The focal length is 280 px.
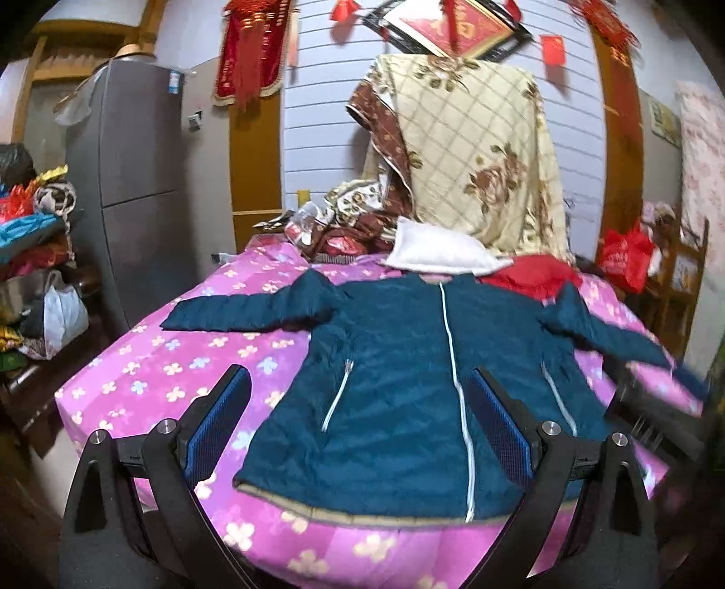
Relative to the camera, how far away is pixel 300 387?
0.389 meters

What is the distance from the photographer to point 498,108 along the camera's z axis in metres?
0.909

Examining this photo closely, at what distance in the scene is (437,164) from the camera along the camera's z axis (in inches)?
43.02

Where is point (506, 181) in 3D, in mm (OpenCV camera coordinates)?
(653, -509, 1037)

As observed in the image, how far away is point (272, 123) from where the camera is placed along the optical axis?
1232 millimetres

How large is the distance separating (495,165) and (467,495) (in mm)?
1203

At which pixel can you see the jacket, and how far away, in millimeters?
[408, 385], 390 millimeters

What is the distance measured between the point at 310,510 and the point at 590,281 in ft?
3.654

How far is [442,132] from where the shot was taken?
102.4 cm

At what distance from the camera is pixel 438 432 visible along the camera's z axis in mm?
306

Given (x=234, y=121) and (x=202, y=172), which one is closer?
(x=234, y=121)

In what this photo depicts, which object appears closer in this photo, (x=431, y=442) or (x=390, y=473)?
(x=390, y=473)

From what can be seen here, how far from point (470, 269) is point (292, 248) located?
2.189 feet

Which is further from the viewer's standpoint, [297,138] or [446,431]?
[297,138]

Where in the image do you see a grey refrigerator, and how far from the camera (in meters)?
(136,195), 0.910 meters

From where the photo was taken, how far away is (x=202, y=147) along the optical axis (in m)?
1.380

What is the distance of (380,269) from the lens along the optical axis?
3.145ft

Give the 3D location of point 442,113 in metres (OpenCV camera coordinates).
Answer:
(0.362, -0.800, 0.985)

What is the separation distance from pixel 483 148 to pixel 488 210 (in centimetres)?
27.9

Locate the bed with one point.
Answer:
[148,375]
